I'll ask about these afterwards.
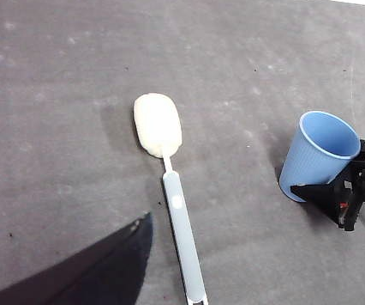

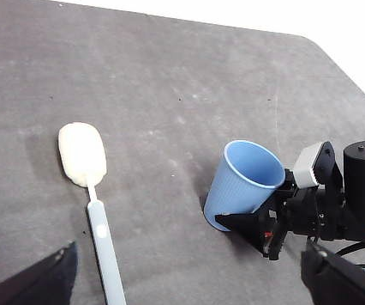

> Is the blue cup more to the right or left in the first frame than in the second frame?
Right
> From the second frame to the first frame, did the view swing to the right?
No
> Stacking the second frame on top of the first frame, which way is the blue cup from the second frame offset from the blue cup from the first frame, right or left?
Left
